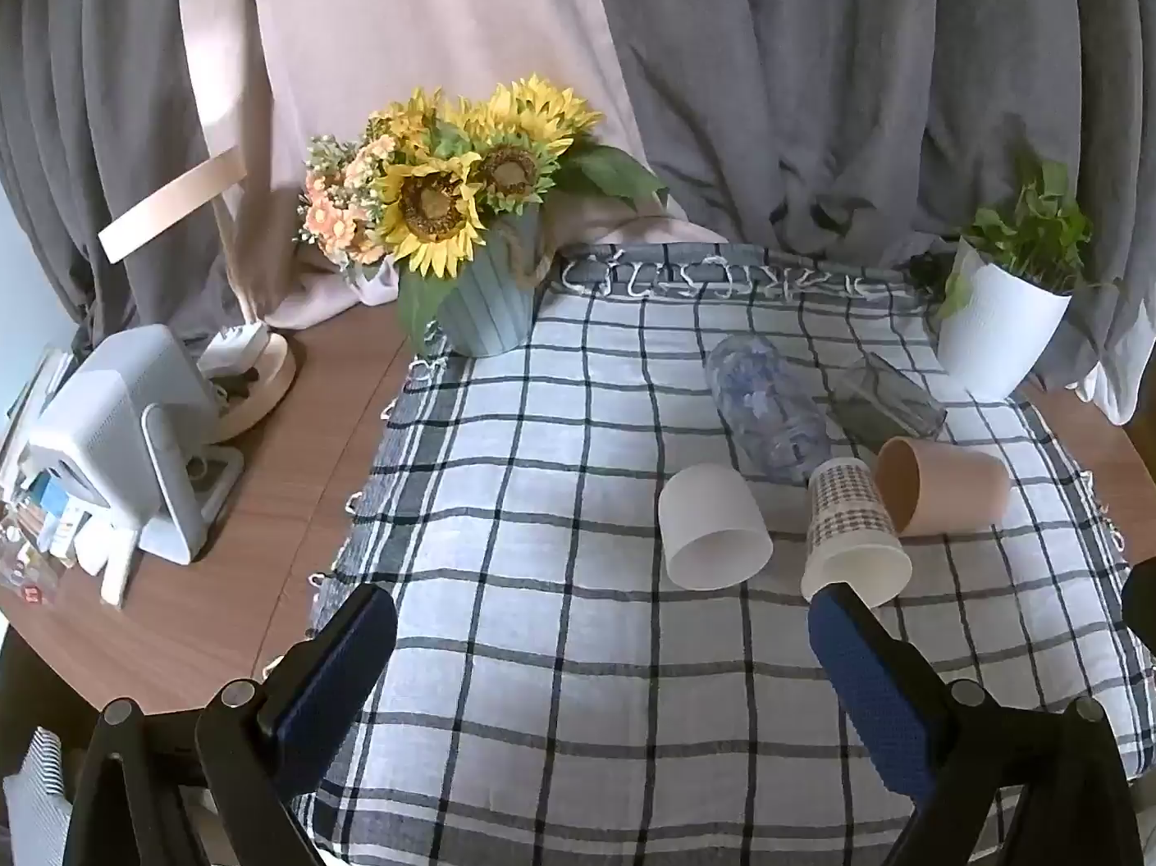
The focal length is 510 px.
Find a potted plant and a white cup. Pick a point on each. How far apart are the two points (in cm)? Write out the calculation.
Potted plant: pixel (441, 189), depth ≈ 31.5 cm
White cup: pixel (710, 522), depth ≈ 28.8 cm
Gap across the image ≈ 29.0 cm
Depth gap = 31.5 - 28.8 = 2.7 cm
Distance = √(gap across the image² + depth gap²) = √(29.0² + 2.7²) = 29.1 cm
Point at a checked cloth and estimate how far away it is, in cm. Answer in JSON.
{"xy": [573, 729], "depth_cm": 26.7}
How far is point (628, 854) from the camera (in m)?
0.212
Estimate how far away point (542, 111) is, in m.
0.372
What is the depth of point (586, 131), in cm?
40.8
